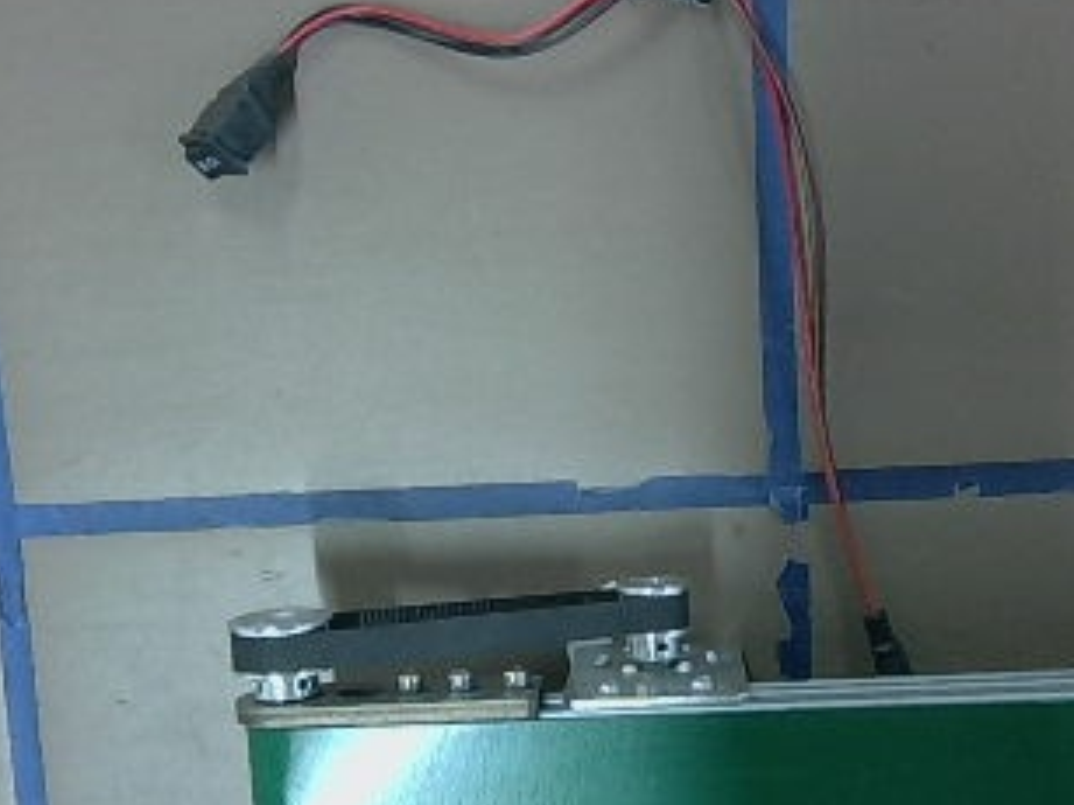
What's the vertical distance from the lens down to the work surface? 48.4 centimetres.
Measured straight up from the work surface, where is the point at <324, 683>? 6.4 centimetres.
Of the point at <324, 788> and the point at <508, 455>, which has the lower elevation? The point at <508, 455>.
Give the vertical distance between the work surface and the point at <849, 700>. 7.1 centimetres.
